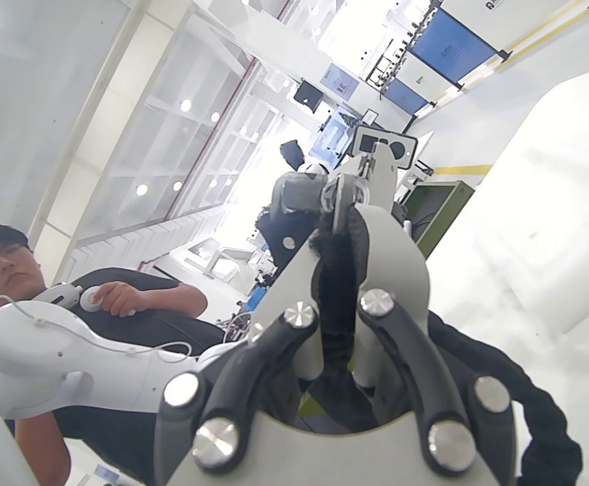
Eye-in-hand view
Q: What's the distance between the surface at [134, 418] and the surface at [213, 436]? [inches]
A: Around 35.8 in, point to point.
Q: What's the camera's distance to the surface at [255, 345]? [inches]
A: The depth is 3.4 in.
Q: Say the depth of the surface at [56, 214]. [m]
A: Looks like 4.945 m.
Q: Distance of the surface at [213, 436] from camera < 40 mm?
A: Nope
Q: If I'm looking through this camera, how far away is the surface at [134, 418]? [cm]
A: I'd estimate 80.0 cm.
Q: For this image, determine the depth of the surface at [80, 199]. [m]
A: It's about 4.860 m away.
